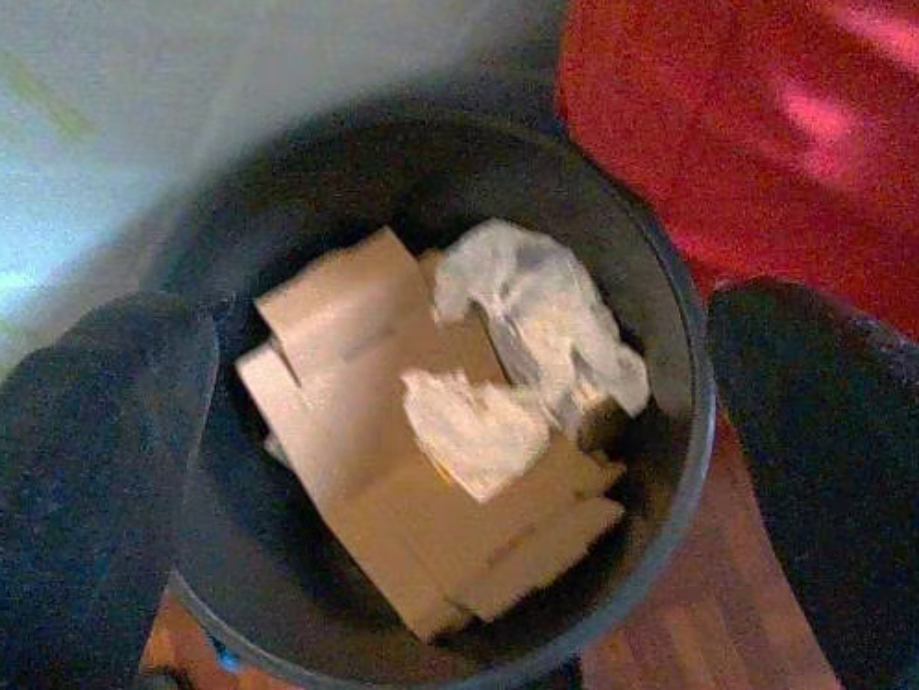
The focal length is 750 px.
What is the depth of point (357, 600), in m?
0.461
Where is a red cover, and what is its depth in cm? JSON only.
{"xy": [827, 106], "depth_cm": 24.8}
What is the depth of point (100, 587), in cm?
6.9
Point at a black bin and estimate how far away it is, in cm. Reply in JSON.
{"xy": [269, 550], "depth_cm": 46.3}
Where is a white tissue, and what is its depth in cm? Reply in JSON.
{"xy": [483, 433], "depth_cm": 51.2}
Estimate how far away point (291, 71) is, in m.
0.357
